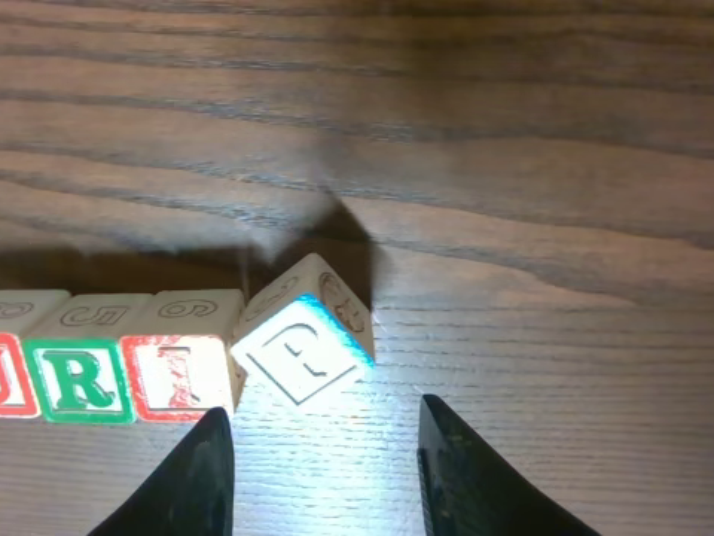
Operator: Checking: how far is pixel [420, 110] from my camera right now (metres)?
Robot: The distance between the camera and pixel [420, 110] comes out to 0.138 m.
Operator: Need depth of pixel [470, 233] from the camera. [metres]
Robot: The distance between the lens and pixel [470, 233] is 0.151 m.
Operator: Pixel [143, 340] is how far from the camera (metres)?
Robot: From the viewpoint of this photo, pixel [143, 340] is 0.130 m away.
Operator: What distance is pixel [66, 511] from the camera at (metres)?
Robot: Pixel [66, 511] is at a depth of 0.195 m.
